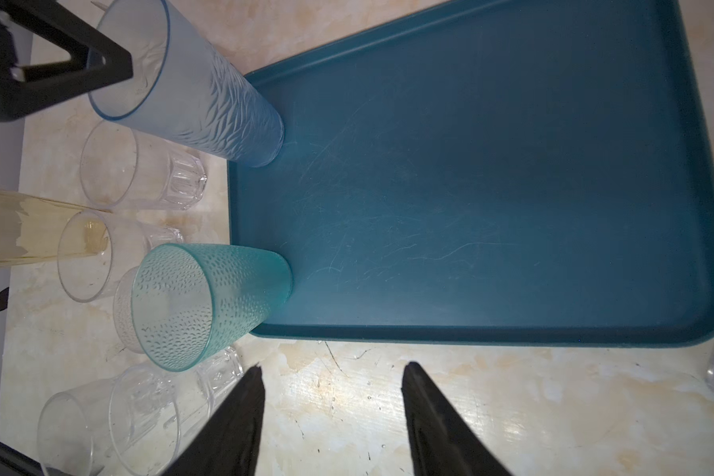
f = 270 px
Q: Does the dark blue tray @ (484, 197) appear on the right-hand side relative to the gripper?
A: yes
Q: Distance the end effector must still advance to come level with the dark blue tray @ (484, 197), in millimetres? Leave out the unit.
A: 152
